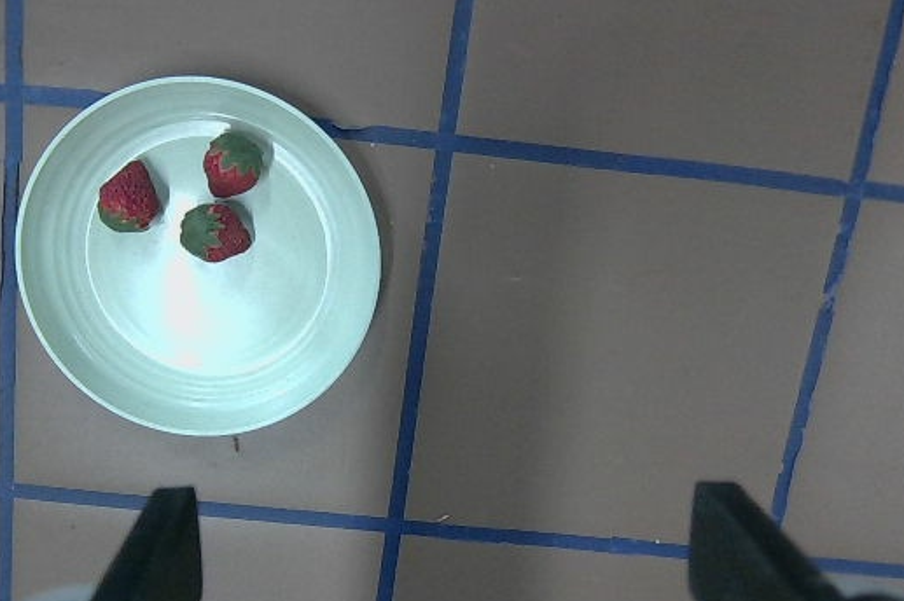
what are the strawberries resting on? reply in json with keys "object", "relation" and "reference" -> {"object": "strawberries", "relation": "on", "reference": "plate"}
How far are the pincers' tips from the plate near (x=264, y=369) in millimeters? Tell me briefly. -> It measures 328 mm.
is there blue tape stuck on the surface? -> yes, there is
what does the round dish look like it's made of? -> probably plastic
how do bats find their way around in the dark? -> most bats use echolocation, making sounds and listening for the echoes.
